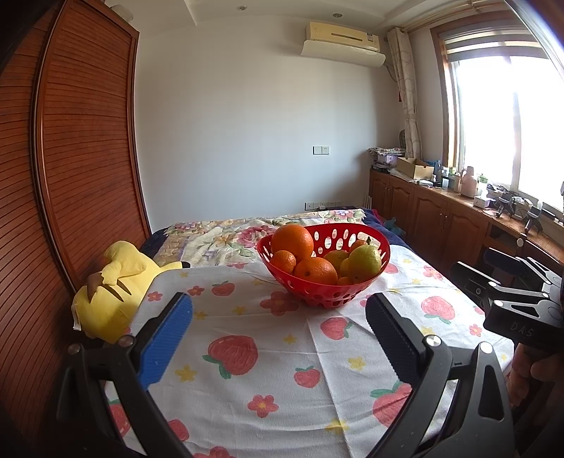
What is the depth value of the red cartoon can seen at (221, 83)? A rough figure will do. This photo doesn't show any red cartoon can.
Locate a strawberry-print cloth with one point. (275, 356)
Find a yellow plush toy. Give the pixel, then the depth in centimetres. (112, 292), 46 centimetres
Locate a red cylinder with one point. I can't spot any red cylinder.
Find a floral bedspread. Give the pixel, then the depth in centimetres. (225, 236), 128 centimetres
